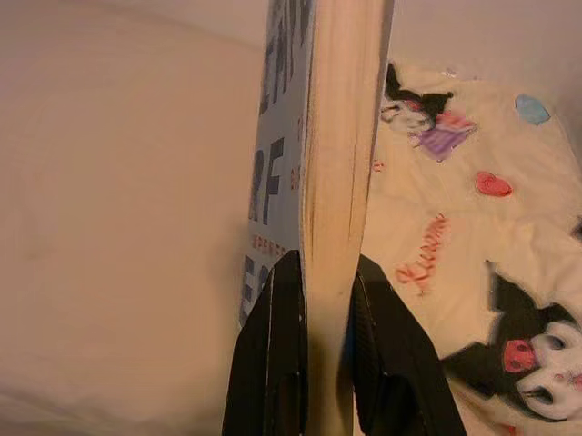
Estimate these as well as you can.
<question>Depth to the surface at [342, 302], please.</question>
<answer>About 3.2 in</answer>
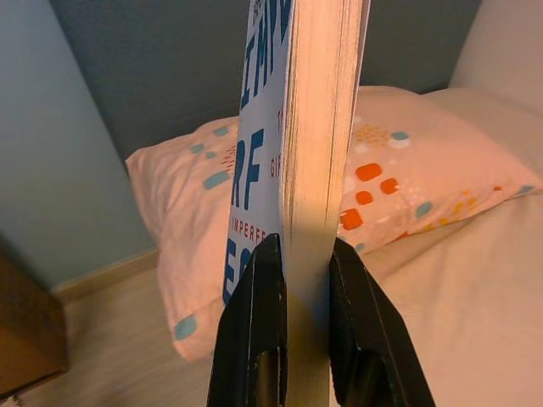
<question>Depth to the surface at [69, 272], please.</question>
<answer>About 35.8 in</answer>
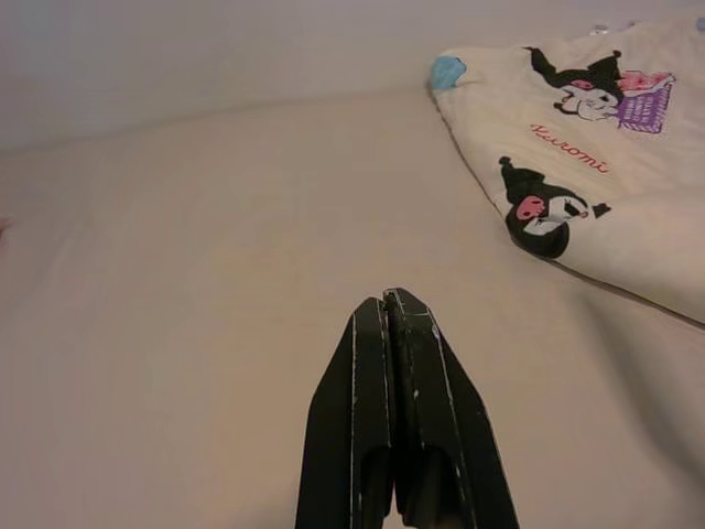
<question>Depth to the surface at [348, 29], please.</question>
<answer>About 34.6 in</answer>
